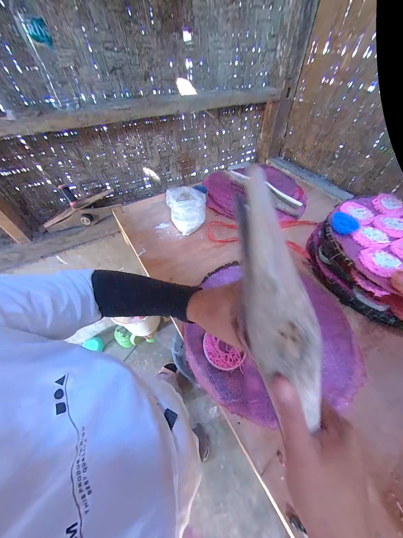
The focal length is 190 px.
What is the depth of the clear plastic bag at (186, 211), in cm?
59.5
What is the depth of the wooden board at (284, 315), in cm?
17.9
